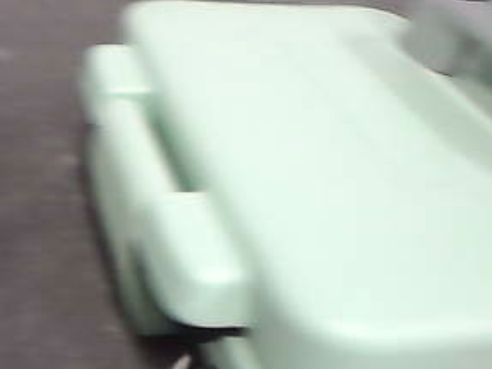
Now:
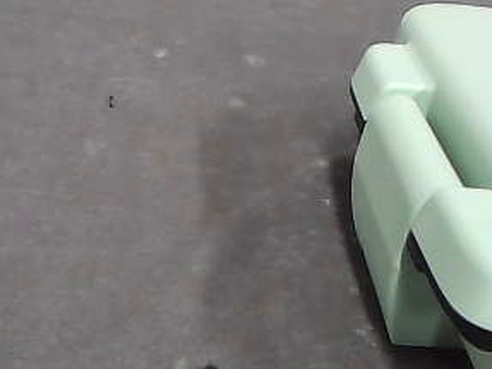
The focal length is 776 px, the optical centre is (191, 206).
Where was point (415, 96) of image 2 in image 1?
[137, 99]
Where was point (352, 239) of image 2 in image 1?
[101, 235]
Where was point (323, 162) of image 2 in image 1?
[73, 158]
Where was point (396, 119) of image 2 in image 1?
[118, 124]
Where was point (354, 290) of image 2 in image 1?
[104, 287]
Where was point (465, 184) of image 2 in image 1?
[181, 185]
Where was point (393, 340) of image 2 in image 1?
[140, 332]
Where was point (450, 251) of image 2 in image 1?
[163, 256]
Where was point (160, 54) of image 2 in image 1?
out of view
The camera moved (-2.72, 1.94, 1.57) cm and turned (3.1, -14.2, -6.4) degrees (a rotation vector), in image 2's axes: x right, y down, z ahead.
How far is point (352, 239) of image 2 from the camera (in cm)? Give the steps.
Match in image 1: (101, 235)
Lens distortion: small
With the camera's turn undone = (101, 235) rotated by (-3.1, 14.2, 6.4) degrees = (289, 278)
Disparity in x = 289 - 352 = -63 px
Pixels from centre = 289 - 191 = 98 px
Depth = (focal length · move right - pixels from centre · move ahead) / disparity = (776 · (-2.72) - 98 · 1.57) / (-63) = (-2110.72 - 153.86) / (-63) = -2264.58 / (-63) = 35.9 cm
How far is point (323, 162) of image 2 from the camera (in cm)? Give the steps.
Match in image 1: (73, 158)
Lens distortion: small
With the camera's turn undone = (73, 158) rotated by (-3.1, 14.2, 6.4) degrees = (270, 198)
Disparity in x = 270 - 323 = -53 px
Pixels from centre = 270 - 191 = 79 px
Depth = (focal length · move right - pixels from centre · move ahead) / disparity = (776 · (-2.72) - 79 · 1.57) / (-53) = (-2110.72 - 124.03) / (-53) = -2234.75 / (-53) = 42.2 cm
